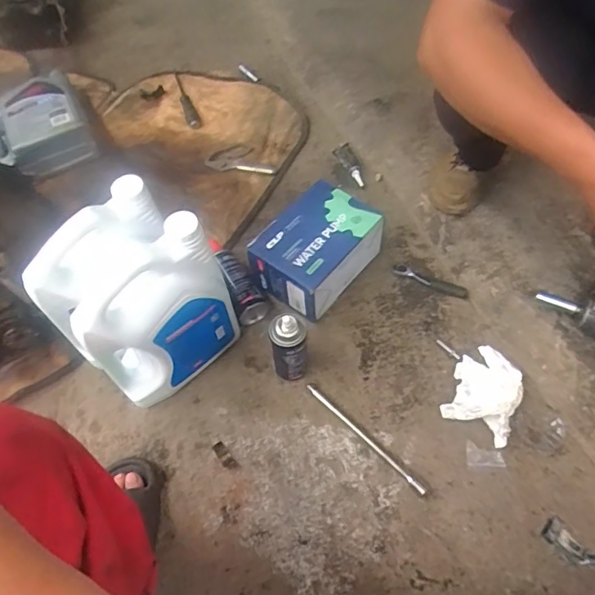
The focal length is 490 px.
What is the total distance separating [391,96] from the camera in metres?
1.14

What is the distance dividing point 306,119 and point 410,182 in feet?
1.05

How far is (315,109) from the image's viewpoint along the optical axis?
1.22 metres

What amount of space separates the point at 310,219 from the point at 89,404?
20.28 inches

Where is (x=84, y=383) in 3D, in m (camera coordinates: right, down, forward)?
(-0.391, 0.158, 0.904)

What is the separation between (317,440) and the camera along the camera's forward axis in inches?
31.93

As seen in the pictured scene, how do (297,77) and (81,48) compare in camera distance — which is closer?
(297,77)

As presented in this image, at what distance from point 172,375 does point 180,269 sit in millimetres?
196

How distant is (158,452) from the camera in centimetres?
81.6

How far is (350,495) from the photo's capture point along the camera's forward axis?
766mm

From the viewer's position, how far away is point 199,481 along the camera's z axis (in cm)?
78.7

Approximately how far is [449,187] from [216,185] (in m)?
0.49

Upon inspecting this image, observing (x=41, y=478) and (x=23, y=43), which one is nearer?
(x=41, y=478)

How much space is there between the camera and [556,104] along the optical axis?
499 mm

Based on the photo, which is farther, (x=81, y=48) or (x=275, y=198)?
(x=81, y=48)

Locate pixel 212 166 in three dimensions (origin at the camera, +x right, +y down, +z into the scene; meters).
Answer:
(-0.196, -0.302, 1.133)

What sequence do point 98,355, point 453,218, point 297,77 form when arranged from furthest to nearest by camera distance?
1. point 297,77
2. point 453,218
3. point 98,355

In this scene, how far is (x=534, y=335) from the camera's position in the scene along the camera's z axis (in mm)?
853

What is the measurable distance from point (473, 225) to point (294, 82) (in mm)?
612

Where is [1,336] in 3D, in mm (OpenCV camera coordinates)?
(-529, 69, 880)

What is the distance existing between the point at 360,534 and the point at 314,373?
0.27 m

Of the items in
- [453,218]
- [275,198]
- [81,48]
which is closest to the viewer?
[453,218]

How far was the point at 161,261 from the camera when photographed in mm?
686
